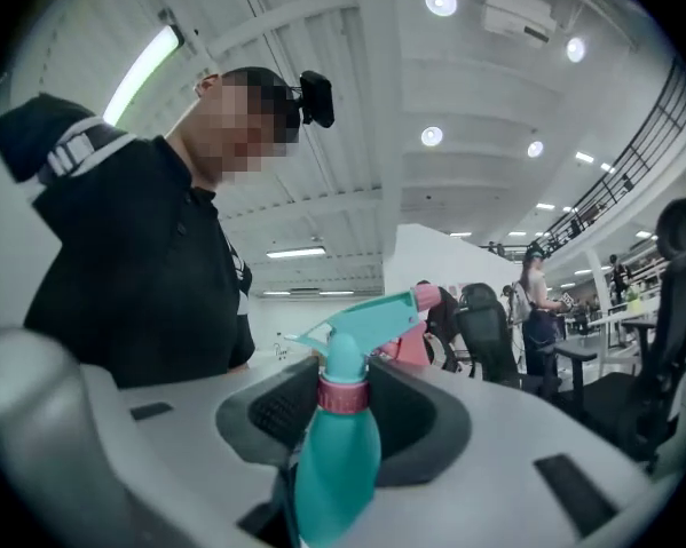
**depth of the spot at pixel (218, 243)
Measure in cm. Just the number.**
32.3

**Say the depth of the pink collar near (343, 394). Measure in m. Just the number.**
0.079

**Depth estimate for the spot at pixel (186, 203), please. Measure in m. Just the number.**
0.241

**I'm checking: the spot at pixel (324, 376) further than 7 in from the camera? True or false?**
False.

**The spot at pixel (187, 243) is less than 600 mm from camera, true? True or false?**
True.

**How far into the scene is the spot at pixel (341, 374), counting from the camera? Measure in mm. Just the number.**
84

